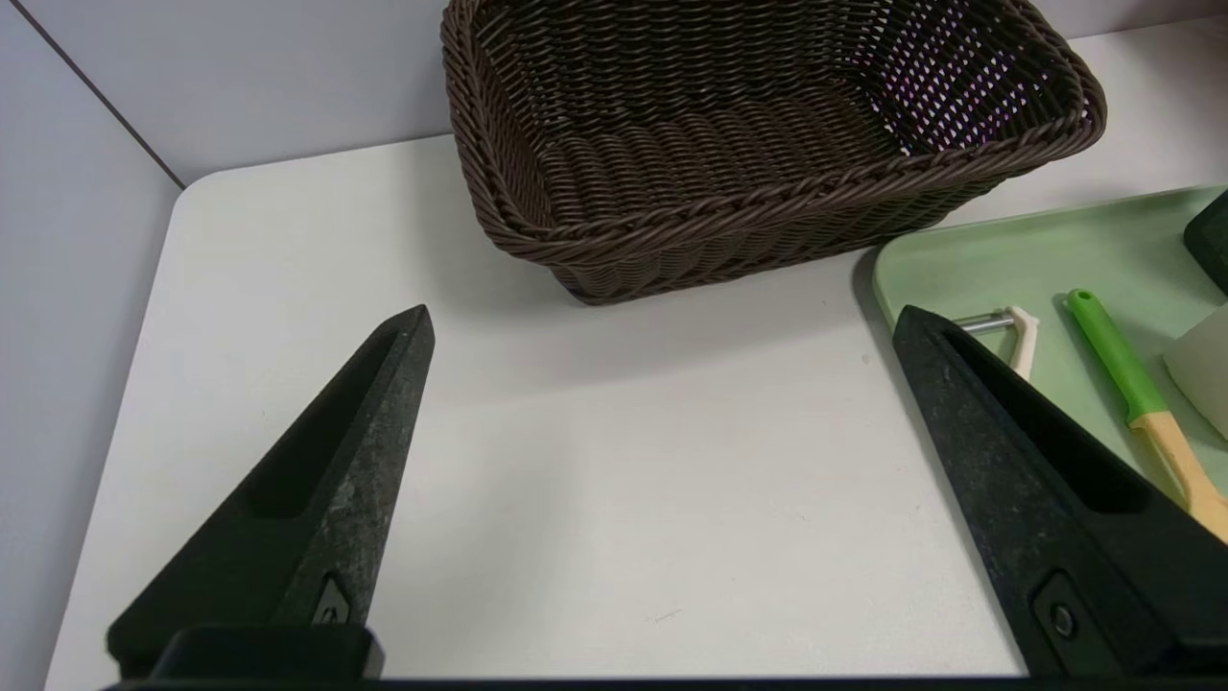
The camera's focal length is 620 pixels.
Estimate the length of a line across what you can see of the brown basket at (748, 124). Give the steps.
Actual size ≈ 28.2 cm
Edges: (458, 152), (1079, 152)
Size in the image = 1079 - 458 = 621 px
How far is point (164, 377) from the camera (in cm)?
35.4
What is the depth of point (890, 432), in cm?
31.0
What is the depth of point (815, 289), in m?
0.356
